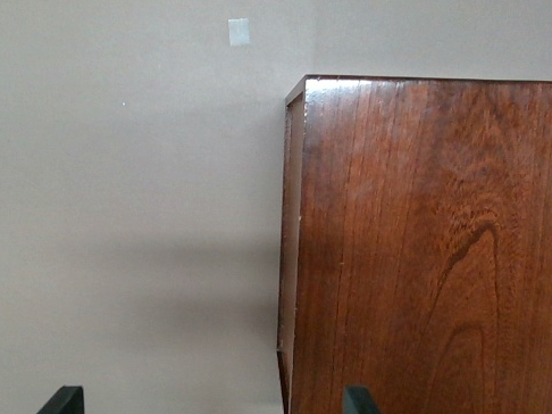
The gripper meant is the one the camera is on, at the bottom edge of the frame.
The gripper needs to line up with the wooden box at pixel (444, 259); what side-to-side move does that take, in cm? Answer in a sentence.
With respect to the gripper tips, the lateral displacement of the wooden box at pixel (444, 259) is 18.0 centimeters right.
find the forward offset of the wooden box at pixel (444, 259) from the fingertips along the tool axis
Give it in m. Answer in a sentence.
Projected onto the approach axis, the distance from the fingertips to the wooden box at pixel (444, 259) comes to 0.206 meters.
